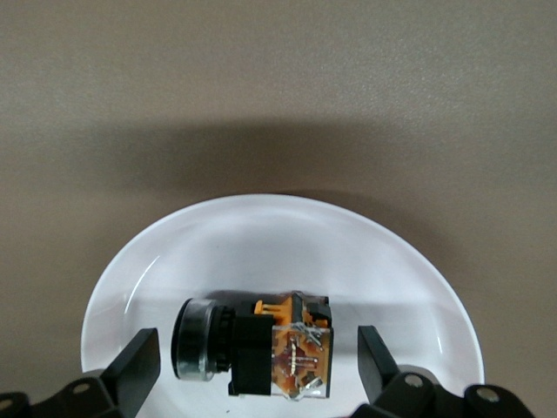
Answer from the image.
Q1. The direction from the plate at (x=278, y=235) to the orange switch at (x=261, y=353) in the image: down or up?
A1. down

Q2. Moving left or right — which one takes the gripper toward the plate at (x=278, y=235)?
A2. right

